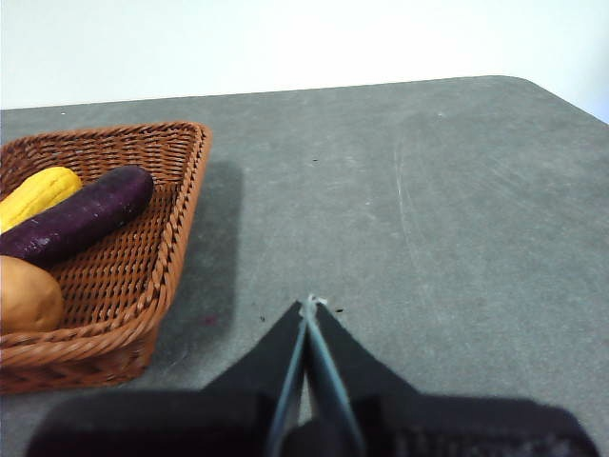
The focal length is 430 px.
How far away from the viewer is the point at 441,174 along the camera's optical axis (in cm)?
45.7

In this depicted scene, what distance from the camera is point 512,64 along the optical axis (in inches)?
28.84

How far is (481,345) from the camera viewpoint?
0.881 feet

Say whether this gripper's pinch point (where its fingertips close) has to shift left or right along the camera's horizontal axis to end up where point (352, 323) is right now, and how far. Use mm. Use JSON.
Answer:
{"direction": "right", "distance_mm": 27}

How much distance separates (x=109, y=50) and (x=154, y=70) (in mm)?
68

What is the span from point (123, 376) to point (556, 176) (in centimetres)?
42.9

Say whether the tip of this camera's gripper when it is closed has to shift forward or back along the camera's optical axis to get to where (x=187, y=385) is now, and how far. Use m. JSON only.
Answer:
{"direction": "forward", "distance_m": 0.119}

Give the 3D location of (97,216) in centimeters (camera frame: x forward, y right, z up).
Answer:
(32.7, -16.3, 0.8)

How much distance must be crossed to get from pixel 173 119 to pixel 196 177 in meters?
0.333

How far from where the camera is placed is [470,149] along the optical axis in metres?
0.503

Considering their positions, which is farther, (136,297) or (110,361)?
(136,297)

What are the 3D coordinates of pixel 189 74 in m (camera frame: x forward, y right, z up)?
(0.698, -0.198, 0.247)

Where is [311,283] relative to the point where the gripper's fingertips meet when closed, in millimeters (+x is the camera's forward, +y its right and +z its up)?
(189, 0, -16)

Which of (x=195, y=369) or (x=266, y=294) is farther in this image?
(x=266, y=294)

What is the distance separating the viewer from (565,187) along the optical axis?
0.421m

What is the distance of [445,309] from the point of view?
11.58 inches

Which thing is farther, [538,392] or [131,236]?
[131,236]

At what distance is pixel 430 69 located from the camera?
2.391 ft

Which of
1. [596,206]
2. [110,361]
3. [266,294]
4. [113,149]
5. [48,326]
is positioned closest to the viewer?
[110,361]

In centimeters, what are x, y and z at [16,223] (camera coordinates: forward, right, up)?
(31.3, -21.5, 0.3)

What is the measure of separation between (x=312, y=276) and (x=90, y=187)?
19.1cm

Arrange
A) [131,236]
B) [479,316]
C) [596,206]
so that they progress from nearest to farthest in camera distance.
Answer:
[479,316] < [131,236] < [596,206]

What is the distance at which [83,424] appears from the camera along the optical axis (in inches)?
2.03

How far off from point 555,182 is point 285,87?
45.3 cm

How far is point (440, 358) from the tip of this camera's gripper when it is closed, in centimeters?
15.9

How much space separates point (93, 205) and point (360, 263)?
0.210 meters

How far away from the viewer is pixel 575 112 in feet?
1.917
